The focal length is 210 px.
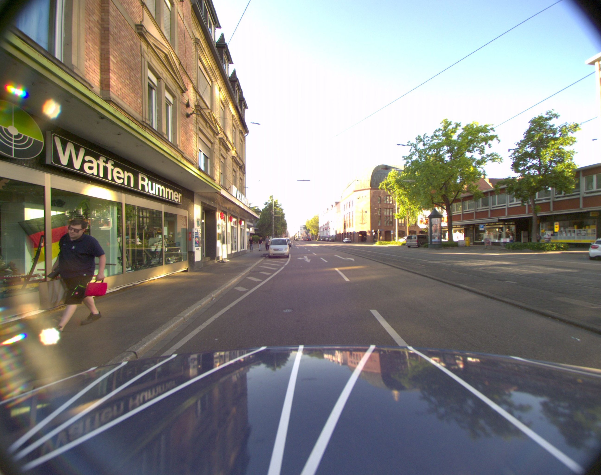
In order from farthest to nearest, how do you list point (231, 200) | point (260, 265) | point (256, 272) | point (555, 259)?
point (555, 259)
point (260, 265)
point (231, 200)
point (256, 272)

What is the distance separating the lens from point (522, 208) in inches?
1016

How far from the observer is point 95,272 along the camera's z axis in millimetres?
3443

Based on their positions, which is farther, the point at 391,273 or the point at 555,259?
the point at 555,259

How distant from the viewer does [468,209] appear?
110 ft

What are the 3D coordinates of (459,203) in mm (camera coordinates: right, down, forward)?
(26235, -6023, 35070)

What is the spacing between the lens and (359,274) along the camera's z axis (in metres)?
9.12

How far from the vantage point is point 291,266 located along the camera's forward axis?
12423mm

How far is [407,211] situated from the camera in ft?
138

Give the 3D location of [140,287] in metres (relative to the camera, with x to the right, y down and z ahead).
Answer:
(-4.92, 1.44, 6.43)

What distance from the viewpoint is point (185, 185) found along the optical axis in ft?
26.6

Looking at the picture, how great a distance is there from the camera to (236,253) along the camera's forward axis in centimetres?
1778

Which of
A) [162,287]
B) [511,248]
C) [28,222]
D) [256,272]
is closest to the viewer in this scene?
[28,222]

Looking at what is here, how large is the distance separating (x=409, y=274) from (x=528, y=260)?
1254 centimetres

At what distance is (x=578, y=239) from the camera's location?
73.3 feet

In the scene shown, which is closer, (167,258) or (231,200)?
(167,258)

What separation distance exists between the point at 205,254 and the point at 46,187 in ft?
30.0

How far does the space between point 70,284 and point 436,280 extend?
9.28 metres

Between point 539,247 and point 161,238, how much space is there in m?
30.1

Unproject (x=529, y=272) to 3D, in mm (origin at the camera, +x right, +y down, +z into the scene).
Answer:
(9219, 1340, 8562)

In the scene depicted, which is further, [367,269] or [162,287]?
[367,269]

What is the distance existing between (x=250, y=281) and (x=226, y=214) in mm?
8248

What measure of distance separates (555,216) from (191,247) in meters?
37.2
